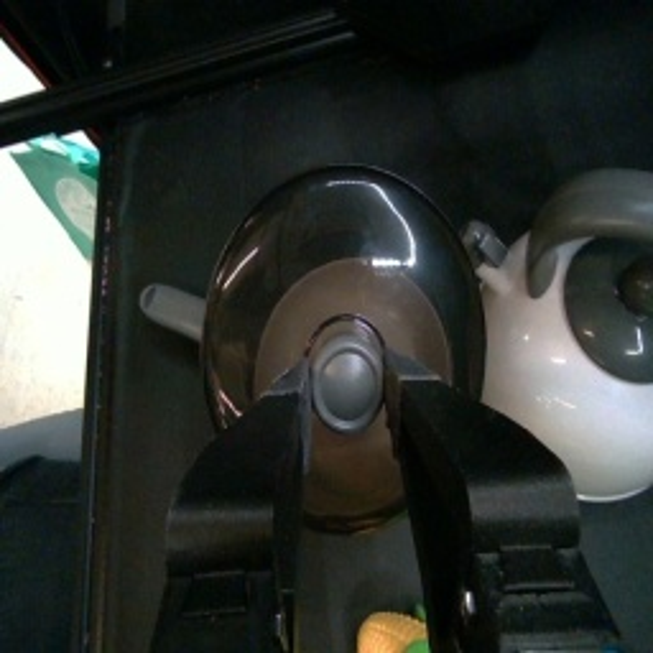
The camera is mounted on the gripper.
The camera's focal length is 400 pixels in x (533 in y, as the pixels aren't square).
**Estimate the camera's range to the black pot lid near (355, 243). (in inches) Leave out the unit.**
5.8

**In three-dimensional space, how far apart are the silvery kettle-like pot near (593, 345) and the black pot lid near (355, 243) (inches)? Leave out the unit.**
4.8

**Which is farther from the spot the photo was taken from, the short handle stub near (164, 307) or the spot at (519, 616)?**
short handle stub near (164, 307)

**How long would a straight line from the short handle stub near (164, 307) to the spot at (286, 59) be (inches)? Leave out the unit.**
8.2

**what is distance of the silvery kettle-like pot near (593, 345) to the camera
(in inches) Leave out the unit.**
7.2

